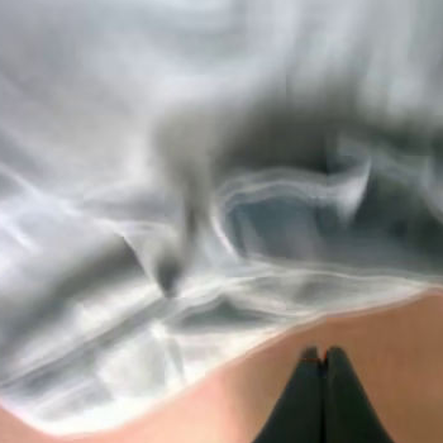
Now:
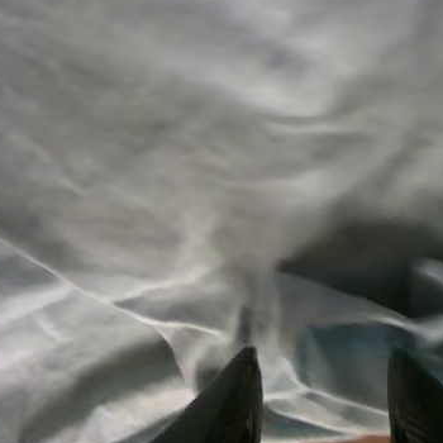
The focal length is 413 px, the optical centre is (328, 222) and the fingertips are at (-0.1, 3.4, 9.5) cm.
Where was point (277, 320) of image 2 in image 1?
[216, 207]
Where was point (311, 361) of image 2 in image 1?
[249, 237]
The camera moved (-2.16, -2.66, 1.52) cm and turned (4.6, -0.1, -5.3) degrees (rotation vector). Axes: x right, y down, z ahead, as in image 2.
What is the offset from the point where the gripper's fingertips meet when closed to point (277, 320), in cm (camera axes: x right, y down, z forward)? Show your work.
Same point in image 1: (216, 207)
Lens distortion: small
Without the rotation = (216, 207) rotated by (-4.6, 0.1, 5.3) degrees = (217, 230)
Parallax in y = 230 - 320 = -90 px
Pixels from centre = 230 - 222 = 8 px
Depth = (focal length * move down - pixels from centre * move ahead) / parallax = (413 * (-2.66) - 8 * 1.52) / (-90) = (-1098.58 - 12.16) / (-90) = -1110.74 / (-90) = 12.3 cm
Right of the camera = (x - centre x) * depth / focal length = (277 - 328) * 12.3 / 413 = -1.5 cm
Down from the camera = (y - centre y) * depth / focal length = (320 - 222) * 12.3 / 413 = 2.9 cm
From the fingertips = (right, down, depth) - fingertips = (-1.5, 2.9, 12.3) - (-0.1, 3.4, 9.5) = (-1.4, -0.5, 2.8) cm
Between the fingers? no
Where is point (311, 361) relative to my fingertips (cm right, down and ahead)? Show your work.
Same point in image 1: (249, 237)
Lens distortion: small
Without the rotation = (249, 237) rotated by (-4.6, 0.1, 5.3) degrees = (247, 263)
Parallax in y = 263 - 361 = -98 px
Pixels from centre = 263 - 222 = 41 px
Depth = (focal length * move down - pixels from centre * move ahead) / parallax = (413 * (-2.66) - 41 * 1.52) / (-98) = (-1098.58 - 62.32) / (-98) = -1160.9 / (-98) = 11.8 cm
Right of the camera = (x - centre x) * depth / focal length = (311 - 328) * 11.8 / 413 = -0.5 cm
Down from the camera = (y - centre y) * depth / focal length = (361 - 222) * 11.8 / 413 = 4.0 cm
From the fingertips = (right, down, depth) - fingertips = (-0.5, 4.0, 11.8) - (-0.1, 3.4, 9.5) = (-0.4, 0.6, 2.3) cm
Between the fingers? no
